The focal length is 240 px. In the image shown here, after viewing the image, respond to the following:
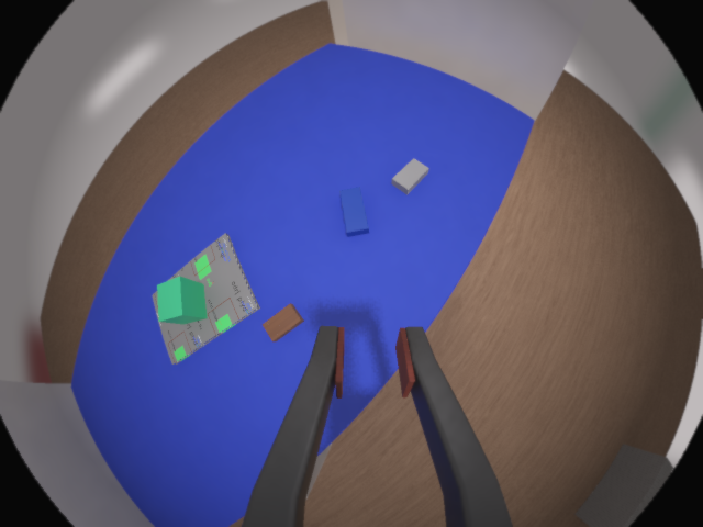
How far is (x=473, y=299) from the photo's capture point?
106.6 cm

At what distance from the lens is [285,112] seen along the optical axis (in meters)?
0.378

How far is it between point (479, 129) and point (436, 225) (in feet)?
0.726

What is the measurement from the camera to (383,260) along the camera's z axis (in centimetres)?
28.0

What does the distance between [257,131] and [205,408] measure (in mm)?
469

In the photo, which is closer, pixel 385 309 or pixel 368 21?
pixel 385 309

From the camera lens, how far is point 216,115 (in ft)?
5.661

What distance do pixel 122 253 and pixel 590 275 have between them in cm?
215.7

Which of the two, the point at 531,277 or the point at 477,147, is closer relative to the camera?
the point at 477,147

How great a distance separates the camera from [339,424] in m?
0.232

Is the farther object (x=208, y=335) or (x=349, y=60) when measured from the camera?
(x=349, y=60)

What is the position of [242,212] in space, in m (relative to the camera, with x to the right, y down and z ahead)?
(-0.162, -0.076, 0.322)

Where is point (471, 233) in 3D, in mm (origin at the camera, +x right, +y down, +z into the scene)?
(154, -39, 277)

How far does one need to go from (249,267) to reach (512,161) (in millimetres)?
432

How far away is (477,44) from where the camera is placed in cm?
31.9

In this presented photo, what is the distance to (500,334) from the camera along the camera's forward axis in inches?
39.37

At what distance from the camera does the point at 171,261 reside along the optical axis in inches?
12.44
